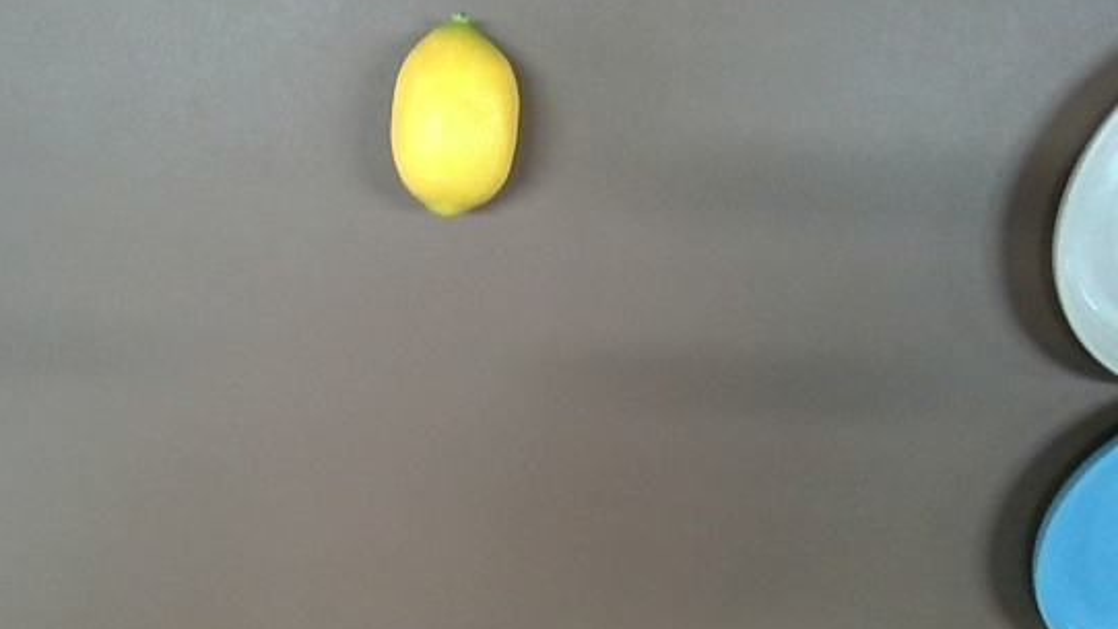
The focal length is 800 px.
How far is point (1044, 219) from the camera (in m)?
0.426
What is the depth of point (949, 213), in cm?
42.7
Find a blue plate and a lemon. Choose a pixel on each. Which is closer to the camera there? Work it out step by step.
Blue plate: at (1079, 533), depth ≈ 48.1 cm
Lemon: at (454, 89), depth ≈ 36.6 cm
Depths: 36.6 < 48.1
Closer to the camera: lemon
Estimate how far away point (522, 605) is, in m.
0.532
